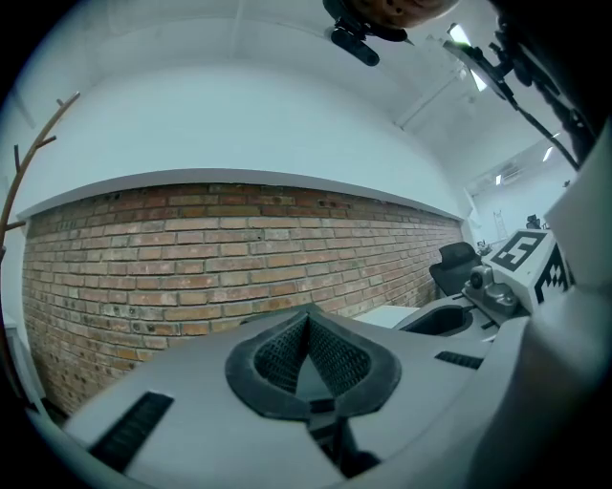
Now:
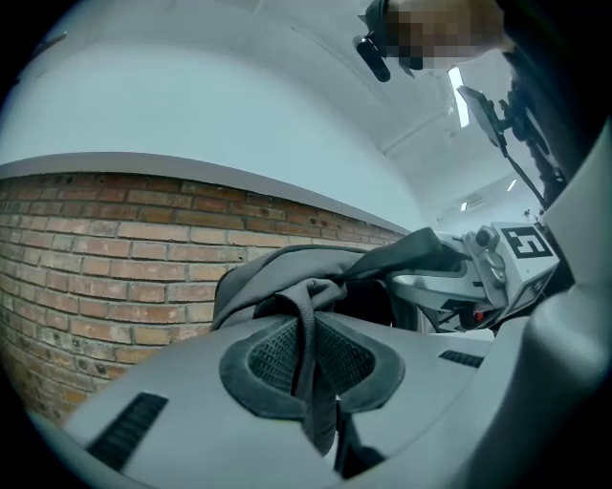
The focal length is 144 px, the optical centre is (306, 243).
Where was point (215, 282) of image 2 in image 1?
[240, 256]
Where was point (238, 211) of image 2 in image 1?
[255, 201]
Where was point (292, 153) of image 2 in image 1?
[294, 146]
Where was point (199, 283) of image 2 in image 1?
[228, 257]
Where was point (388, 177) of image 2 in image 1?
[406, 152]
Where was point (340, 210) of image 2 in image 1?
[348, 190]
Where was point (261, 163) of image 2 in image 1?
[267, 161]
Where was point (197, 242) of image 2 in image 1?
[225, 228]
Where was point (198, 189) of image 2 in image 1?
[222, 188]
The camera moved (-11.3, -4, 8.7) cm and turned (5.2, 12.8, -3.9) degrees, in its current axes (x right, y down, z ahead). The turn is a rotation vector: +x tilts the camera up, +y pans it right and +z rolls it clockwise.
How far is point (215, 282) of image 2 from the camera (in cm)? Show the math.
Same point in image 1: (240, 256)
Lens distortion: too large to triangulate
Estimated depth ≈ 39.0 cm
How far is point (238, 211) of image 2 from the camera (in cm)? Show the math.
Same point in image 1: (255, 201)
Lens distortion: small
Without the rotation = (255, 201) rotated by (-5.2, -12.8, 3.9) degrees = (220, 206)
Parallax in x = 220 - 238 = -18 px
Pixels from centre = 220 - 306 = -86 px
Depth = (focal length * move right - pixels from centre * move ahead) / parallax = (144 * (-11.3) - (-86) * 8.7) / (-18) = (-1627.2 - (-748.2)) / (-18) = -879 / (-18) = 48.8 cm
